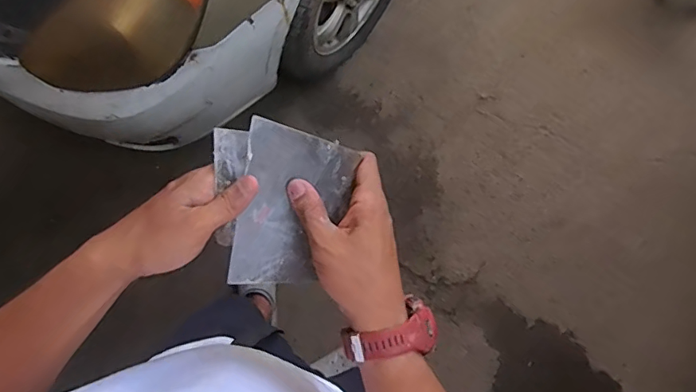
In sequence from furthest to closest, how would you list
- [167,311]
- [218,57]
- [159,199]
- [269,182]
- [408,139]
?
[408,139] > [167,311] > [218,57] > [269,182] > [159,199]

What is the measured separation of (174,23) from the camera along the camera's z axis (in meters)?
0.975

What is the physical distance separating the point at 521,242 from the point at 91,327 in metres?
1.327

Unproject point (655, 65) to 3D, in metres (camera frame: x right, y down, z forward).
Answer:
(0.899, -0.383, 1.576)

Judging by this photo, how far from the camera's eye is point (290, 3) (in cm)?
108.1

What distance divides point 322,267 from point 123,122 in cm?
90.2

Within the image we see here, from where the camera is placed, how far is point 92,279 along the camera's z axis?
375 millimetres

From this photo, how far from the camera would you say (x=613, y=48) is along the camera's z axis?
5.204 ft

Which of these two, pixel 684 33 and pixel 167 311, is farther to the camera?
pixel 684 33

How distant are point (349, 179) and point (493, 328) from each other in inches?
46.95

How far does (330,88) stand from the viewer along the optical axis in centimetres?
164.2

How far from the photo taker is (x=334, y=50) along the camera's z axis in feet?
5.108

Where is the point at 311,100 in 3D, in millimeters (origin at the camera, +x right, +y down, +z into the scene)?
(-122, -310, 1651)

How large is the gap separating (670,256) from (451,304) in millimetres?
608

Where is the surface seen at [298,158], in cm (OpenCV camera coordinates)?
(-4.4, -3.3, 43.8)

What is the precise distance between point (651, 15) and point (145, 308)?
1.722 meters

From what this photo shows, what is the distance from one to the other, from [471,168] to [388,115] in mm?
296

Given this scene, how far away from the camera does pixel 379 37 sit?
63.98 inches

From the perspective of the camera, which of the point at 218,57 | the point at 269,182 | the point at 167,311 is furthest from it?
the point at 167,311

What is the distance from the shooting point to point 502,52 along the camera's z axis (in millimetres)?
1595

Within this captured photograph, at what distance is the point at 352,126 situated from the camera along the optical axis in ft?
5.338

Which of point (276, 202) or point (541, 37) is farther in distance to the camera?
point (541, 37)

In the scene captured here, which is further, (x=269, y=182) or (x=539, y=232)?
(x=539, y=232)
